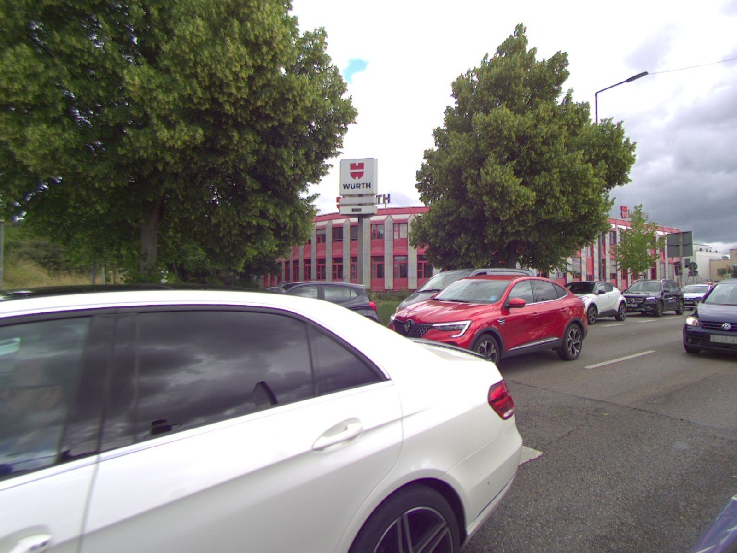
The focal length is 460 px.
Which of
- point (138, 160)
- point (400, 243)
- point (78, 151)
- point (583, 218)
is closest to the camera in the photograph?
point (78, 151)

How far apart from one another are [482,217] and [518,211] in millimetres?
1981

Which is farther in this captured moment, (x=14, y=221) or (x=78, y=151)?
(x=14, y=221)

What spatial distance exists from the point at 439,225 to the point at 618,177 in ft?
25.3

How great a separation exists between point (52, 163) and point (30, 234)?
11.7ft

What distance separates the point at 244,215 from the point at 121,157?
9.56ft

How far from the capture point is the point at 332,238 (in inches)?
1704

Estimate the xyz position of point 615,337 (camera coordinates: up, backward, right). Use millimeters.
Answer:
(-1462, -11269, 6163)

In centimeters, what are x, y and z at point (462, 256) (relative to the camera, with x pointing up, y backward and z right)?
(79, -1863, 386)

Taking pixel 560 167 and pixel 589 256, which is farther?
pixel 589 256

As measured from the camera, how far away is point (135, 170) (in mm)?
10877

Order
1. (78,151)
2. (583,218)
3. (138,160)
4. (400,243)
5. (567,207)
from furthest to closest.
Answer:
(400,243) → (583,218) → (567,207) → (138,160) → (78,151)

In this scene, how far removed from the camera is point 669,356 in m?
8.67

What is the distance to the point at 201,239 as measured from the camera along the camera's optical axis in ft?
41.6

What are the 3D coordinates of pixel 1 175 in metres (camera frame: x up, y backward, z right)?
(2.21, -10.56, -8.32)

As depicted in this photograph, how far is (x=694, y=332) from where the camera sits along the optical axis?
9024mm

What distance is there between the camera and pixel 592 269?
4300 centimetres

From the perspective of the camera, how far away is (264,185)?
42.6 feet

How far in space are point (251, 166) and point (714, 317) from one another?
10.5 meters

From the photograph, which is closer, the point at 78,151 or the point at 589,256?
the point at 78,151

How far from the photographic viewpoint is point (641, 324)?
14.9m

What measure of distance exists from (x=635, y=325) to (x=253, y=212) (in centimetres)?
1232

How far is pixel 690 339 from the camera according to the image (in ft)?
29.9
